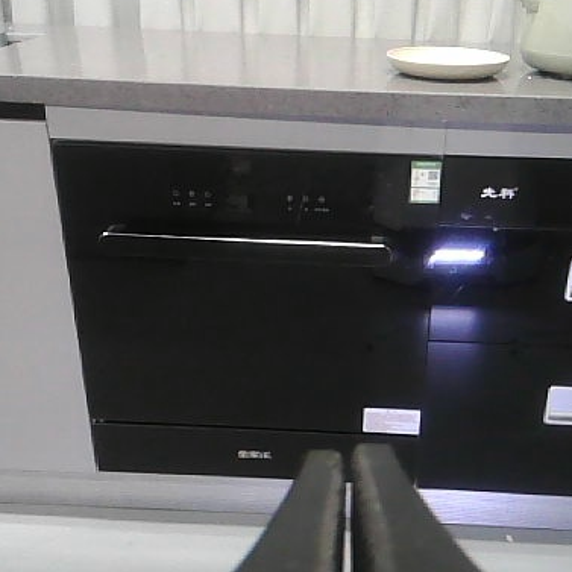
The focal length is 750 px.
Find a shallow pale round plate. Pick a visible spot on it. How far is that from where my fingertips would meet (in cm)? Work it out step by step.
Where the fingertips would meet: pixel (345, 498), depth ≈ 12.0 cm
Shallow pale round plate: pixel (431, 67), depth ≈ 112.2 cm
Ahead = object depth − fingertip depth = 112.2 − 12.0 = 100.2 cm
Right of the fingertips ≈ 13.0 cm
Down from the fingertips ≈ -39.0 cm
Total distance = √(ahead² + right² + down²) = √(100.2² + 13.0² + (-39.0)²) = 108.3 cm
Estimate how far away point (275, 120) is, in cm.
108.8
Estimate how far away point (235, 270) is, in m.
1.186
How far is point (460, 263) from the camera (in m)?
1.174
